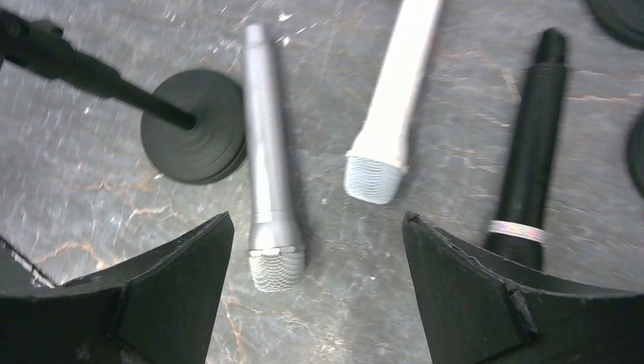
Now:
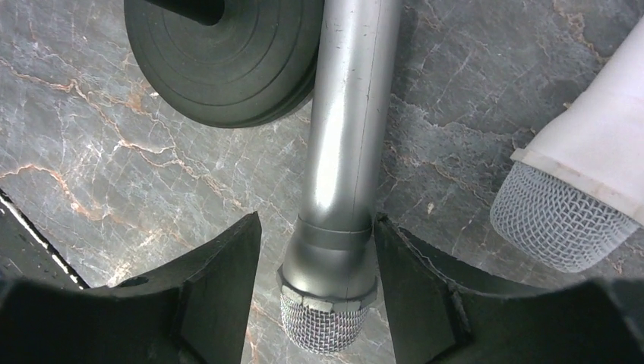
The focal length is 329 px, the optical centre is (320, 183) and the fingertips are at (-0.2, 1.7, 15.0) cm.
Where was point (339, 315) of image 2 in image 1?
[284, 256]
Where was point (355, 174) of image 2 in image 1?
[272, 181]
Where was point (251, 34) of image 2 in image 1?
[211, 129]
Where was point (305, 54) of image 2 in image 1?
[240, 134]
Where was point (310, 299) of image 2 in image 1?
[266, 250]
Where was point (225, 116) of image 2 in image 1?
[201, 175]
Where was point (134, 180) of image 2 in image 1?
[144, 235]
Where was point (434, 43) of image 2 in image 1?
[303, 118]
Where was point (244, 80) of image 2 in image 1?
[209, 153]
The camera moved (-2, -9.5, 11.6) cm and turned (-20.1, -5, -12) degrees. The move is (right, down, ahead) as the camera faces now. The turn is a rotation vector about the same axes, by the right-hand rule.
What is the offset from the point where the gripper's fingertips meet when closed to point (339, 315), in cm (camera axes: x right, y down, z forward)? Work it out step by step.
Same point in image 1: (284, 256)
Lens distortion: small
Without the rotation = (284, 256) rotated by (20.1, 5, 12) degrees = (311, 134)
Disparity in y = 134 - 315 = -181 px
Pixels from centre = 134 - 183 = -49 px
Depth = (focal length · move down - pixels from centre · move ahead) / disparity = (329 · (-9.5) - (-49) · 11.6) / (-181) = (-3125.5 - (-568.4)) / (-181) = -2557.1 / (-181) = 14.1 cm
Right of the camera = (x - centre x) · depth / focal length = (339 - 320) · 14.1 / 329 = 0.8 cm
Down from the camera = (y - centre y) · depth / focal length = (315 - 183) · 14.1 / 329 = 5.7 cm
From the fingertips = (right, down, depth) - fingertips = (0.8, 5.7, 14.1) - (-0.2, 1.7, 15.0) = (1.0, 4.0, -0.9) cm
Between the fingers? no
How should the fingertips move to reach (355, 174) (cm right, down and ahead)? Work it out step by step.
Same point in image 1: (272, 181)
Lens distortion: small
Without the rotation = (272, 181) rotated by (20.1, 5, 12) degrees = (313, 54)
Disparity in y = 54 - 174 = -120 px
Pixels from centre = 54 - 183 = -129 px
Depth = (focal length · move down - pixels from centre · move ahead) / disparity = (329 · (-9.5) - (-129) · 11.6) / (-120) = (-3125.5 - (-1496.4)) / (-120) = -1629.1 / (-120) = 13.6 cm
Right of the camera = (x - centre x) · depth / focal length = (355 - 320) · 13.6 / 329 = 1.4 cm
Down from the camera = (y - centre y) · depth / focal length = (174 - 183) · 13.6 / 329 = -0.4 cm
From the fingertips = (right, down, depth) - fingertips = (1.4, -0.4, 13.6) - (-0.2, 1.7, 15.0) = (1.6, -2.1, -1.4) cm
Between the fingers? no
